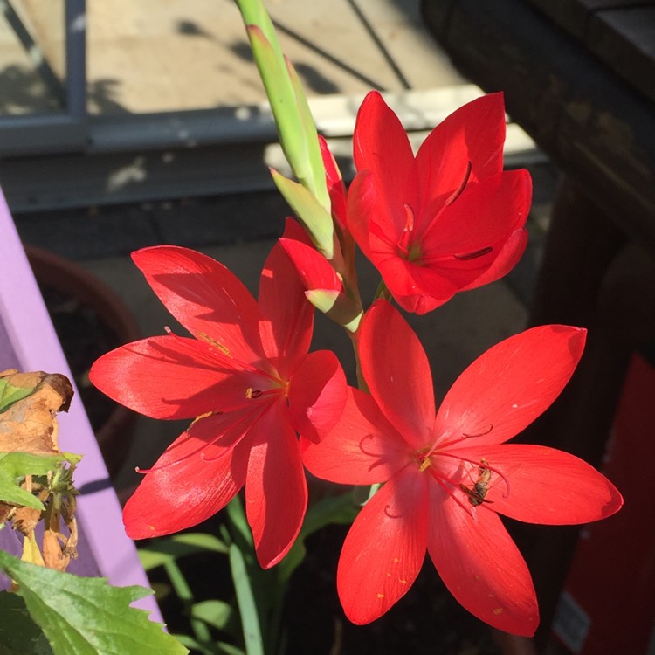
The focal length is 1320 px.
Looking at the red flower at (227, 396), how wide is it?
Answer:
6.0 centimetres
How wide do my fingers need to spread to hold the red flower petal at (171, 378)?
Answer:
1.6 centimetres
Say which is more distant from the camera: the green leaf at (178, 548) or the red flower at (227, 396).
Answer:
The green leaf
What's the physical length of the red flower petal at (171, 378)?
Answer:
3.3 centimetres
